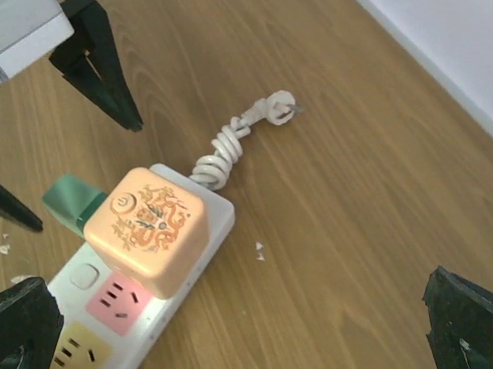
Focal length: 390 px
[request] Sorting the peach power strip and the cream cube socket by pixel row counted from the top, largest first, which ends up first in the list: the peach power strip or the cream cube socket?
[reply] the peach power strip
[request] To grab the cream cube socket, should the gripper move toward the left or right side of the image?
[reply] left
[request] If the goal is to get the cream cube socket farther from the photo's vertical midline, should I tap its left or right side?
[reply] right
